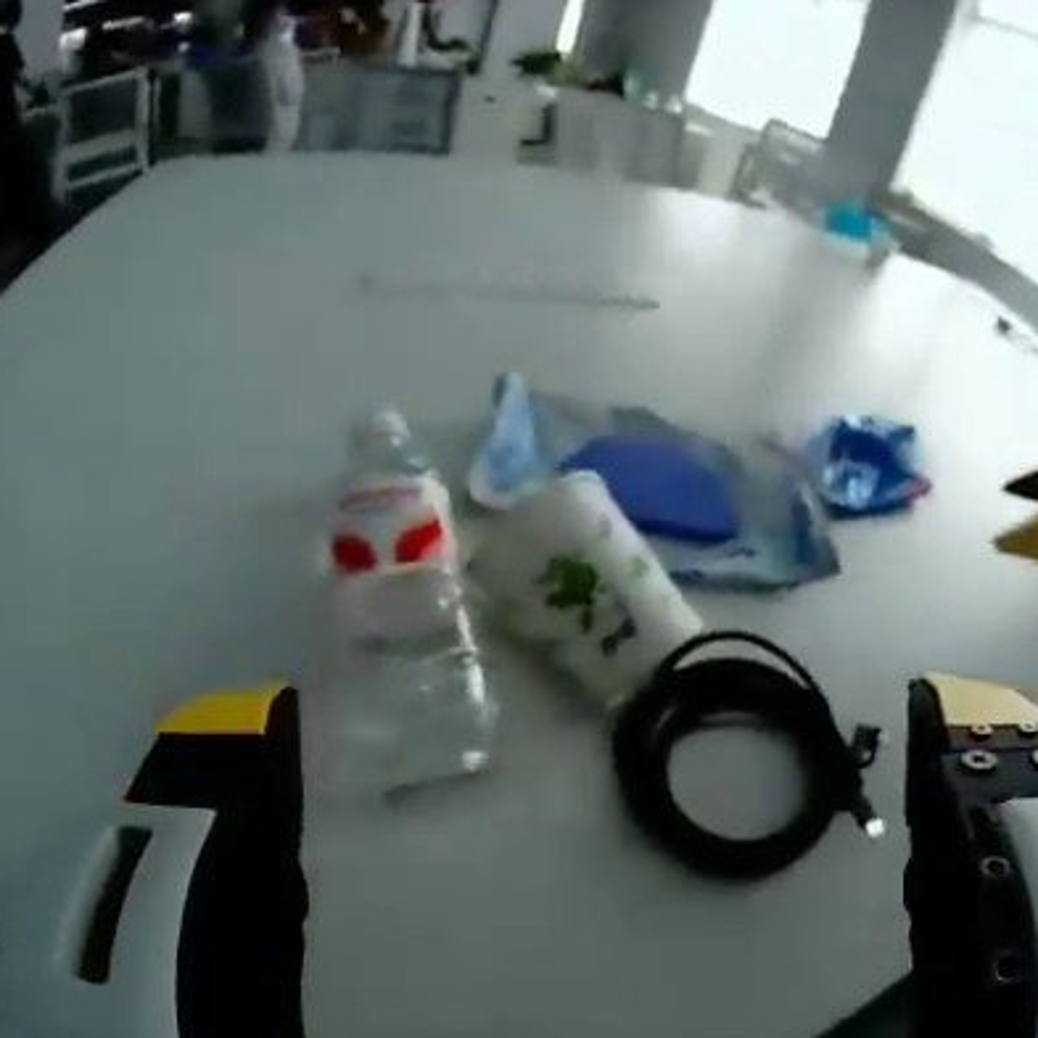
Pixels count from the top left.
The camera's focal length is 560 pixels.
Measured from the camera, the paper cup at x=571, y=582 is 208 millimeters away.
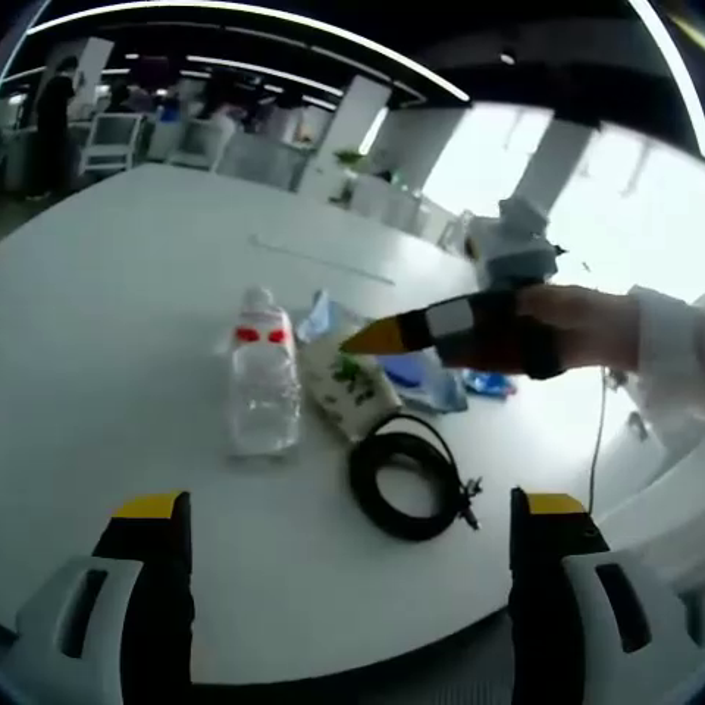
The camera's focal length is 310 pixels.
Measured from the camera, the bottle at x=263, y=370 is 222 millimeters away.
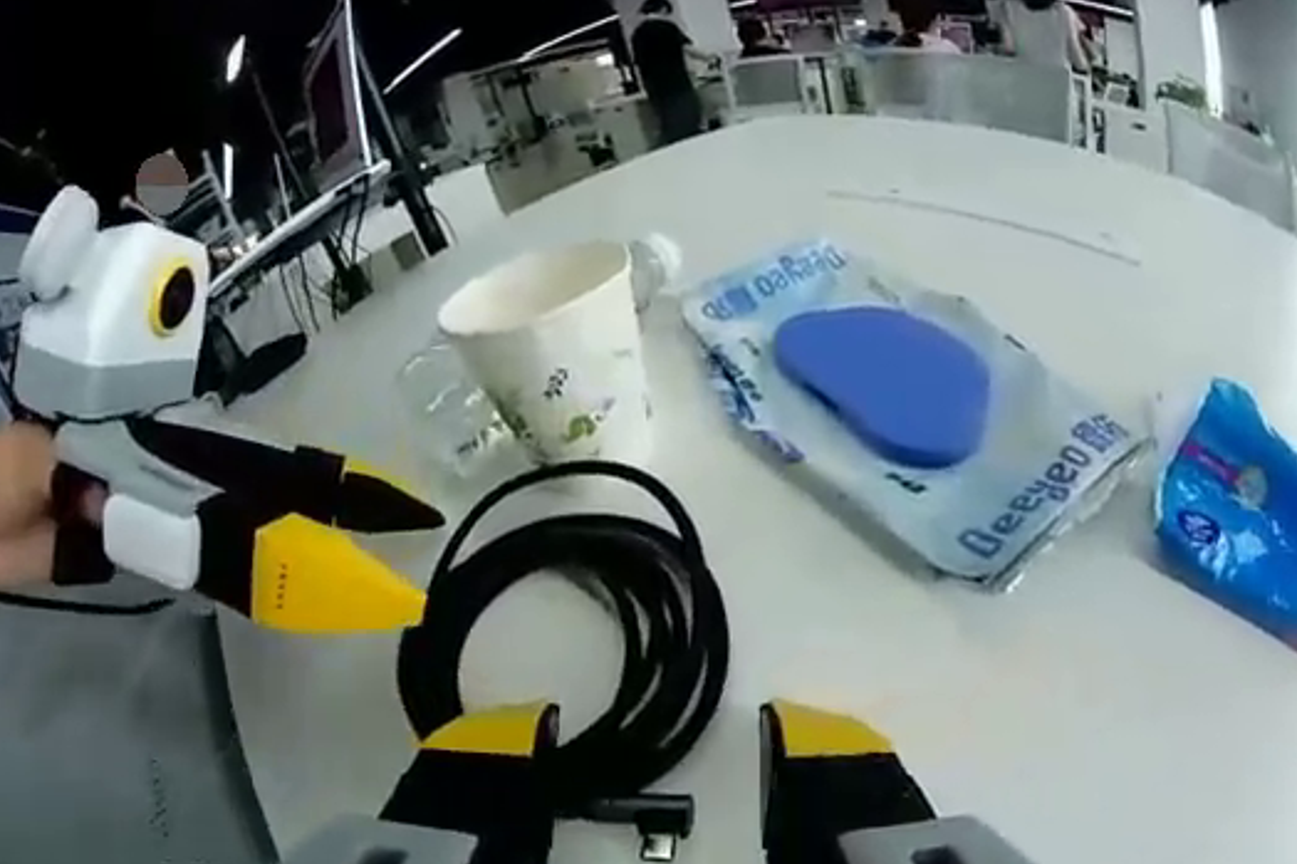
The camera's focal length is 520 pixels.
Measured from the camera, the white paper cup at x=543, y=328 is 145 millimeters away.
